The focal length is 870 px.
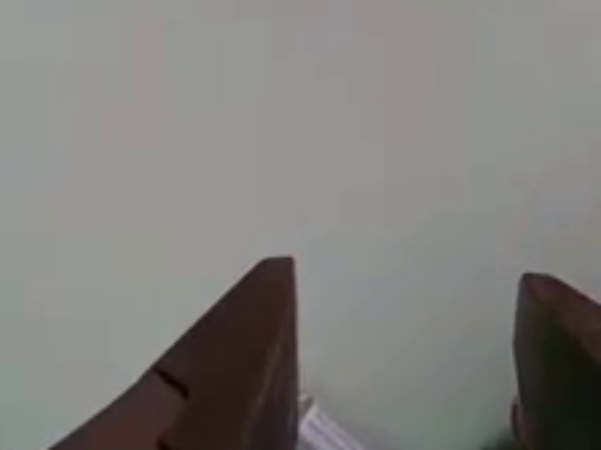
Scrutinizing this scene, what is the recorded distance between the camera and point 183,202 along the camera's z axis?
0.231m

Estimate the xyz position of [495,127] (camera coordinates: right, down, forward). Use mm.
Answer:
(61, -31, 271)

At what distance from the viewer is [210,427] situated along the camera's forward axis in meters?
0.069

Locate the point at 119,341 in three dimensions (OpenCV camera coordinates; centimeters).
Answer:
(-4.4, 2.8, 21.5)

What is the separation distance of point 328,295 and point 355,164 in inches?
1.59

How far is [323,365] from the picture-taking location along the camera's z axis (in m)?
0.229

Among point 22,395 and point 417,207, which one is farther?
point 417,207

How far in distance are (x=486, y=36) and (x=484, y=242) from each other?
0.238 ft

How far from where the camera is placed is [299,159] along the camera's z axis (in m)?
0.246

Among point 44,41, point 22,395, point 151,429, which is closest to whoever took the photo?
point 151,429

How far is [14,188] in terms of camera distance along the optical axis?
219 millimetres

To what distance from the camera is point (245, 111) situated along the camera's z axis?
9.69 inches

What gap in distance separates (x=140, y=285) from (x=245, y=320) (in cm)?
13.6

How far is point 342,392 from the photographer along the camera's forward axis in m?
0.228

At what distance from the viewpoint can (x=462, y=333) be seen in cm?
24.4

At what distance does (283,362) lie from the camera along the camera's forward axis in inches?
3.44

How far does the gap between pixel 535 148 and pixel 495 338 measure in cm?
6.5

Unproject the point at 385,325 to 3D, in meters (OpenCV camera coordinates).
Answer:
(0.023, 0.027, 0.238)

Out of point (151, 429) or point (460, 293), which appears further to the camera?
point (460, 293)

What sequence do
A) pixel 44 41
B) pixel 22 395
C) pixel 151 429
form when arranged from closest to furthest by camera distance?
pixel 151 429, pixel 22 395, pixel 44 41

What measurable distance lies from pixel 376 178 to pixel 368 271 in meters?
0.029

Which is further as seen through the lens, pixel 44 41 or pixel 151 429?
pixel 44 41
